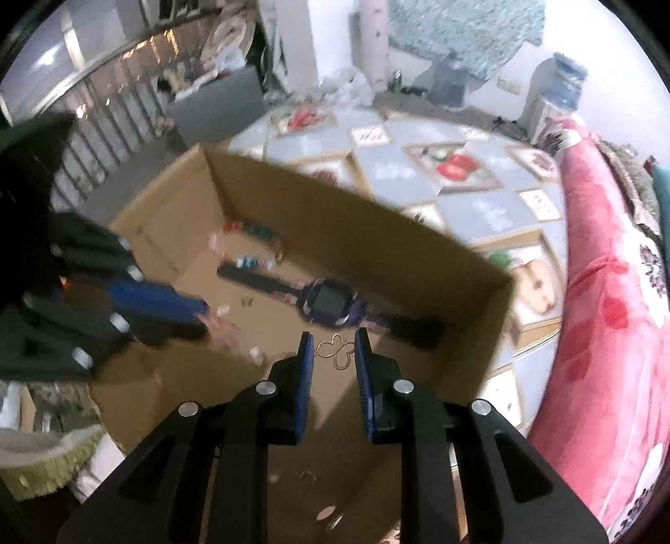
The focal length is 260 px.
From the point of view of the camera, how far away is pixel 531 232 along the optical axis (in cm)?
25.3

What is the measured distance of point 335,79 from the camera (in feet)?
4.435

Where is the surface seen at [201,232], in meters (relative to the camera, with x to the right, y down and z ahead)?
(-0.156, -0.052, 0.276)

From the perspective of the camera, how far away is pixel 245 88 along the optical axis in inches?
44.79

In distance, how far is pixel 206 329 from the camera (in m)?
0.127

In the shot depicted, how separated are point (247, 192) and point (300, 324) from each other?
0.452 feet

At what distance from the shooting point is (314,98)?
4.695ft

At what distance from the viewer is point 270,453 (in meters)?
0.175

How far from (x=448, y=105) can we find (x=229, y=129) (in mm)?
1521

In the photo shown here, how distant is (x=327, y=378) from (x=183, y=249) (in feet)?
0.698

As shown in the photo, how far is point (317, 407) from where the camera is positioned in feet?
0.638

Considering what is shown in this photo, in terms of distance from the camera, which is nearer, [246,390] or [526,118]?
[246,390]

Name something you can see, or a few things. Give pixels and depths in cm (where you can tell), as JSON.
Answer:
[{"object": "open cardboard box", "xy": [418, 247], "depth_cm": 15.5}, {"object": "coloured bead bracelet", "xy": [247, 230]}, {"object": "dark smartwatch", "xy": [327, 305], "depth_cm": 22.5}, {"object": "pink blanket", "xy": [606, 314]}, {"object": "metal railing", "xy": [104, 96]}]

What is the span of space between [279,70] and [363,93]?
64.0 cm

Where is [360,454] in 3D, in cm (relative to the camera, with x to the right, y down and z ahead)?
(2.3, 14.3, 17.1)

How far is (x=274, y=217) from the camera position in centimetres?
24.2

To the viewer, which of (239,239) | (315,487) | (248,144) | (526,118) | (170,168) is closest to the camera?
(315,487)

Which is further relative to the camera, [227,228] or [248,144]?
[248,144]
